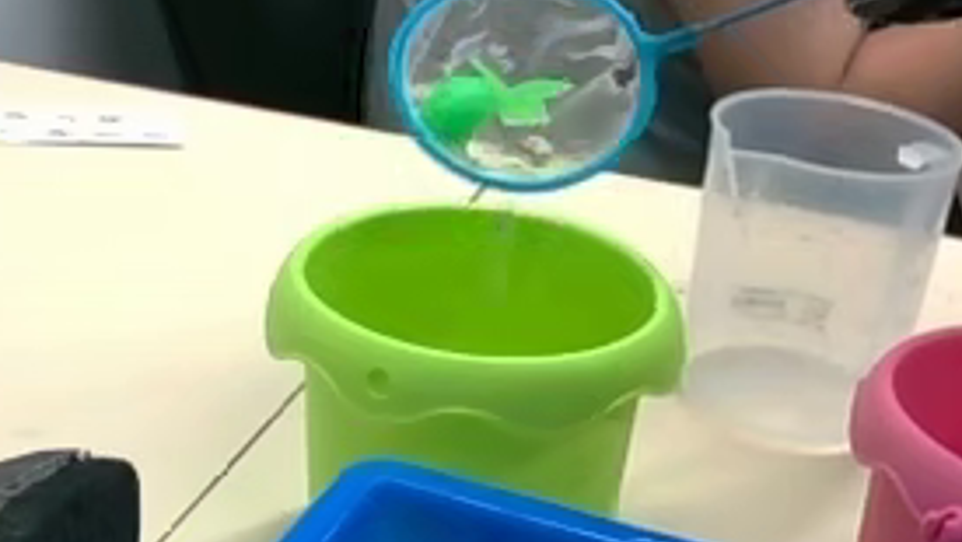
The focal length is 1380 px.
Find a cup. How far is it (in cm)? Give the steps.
Position in the image: (830, 190)
Edge pixels: (698, 249), (924, 294)
Span in the image = √((924 − 698)² + (294 − 249)²) = 230 px
True span ≈ 8.6 cm
Distance = focal length × true span ÷ span in the image = 1380 × 8.6 ÷ 230 = 51.6 cm
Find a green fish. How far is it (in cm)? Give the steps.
Position in the image: (467, 103)
Edge pixels: (426, 118), (568, 81)
Span in the image = √((568 − 426)² + (118 − 81)²) = 147 px
True span ≈ 4.2 cm
Distance = focal length × true span ÷ span in the image = 1380 × 4.2 ÷ 147 = 39.4 cm
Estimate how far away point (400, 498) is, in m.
0.313
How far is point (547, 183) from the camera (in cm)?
38.9
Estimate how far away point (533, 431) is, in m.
0.355
